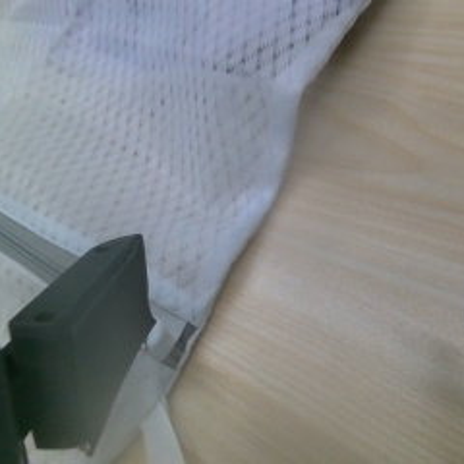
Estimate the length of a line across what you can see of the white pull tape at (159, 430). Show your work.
Real size ~ 1.1 cm
Opposite edges: (143, 442), (172, 433)
Apparent size = sqrt((172 - 143)**2 + (442 - 433)**2) = 30 px
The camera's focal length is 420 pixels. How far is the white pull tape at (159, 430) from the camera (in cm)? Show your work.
Depth = focal length * real size / apparent size = 420 * 1.1 / 30 = 15.4 cm
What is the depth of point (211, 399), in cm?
14.9
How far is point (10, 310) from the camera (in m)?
0.176
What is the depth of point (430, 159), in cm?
16.9
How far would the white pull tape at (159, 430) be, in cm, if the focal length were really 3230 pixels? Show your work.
Depth = focal length * real size / apparent size = 3230 * 1.1 / 30 = 118.4 cm
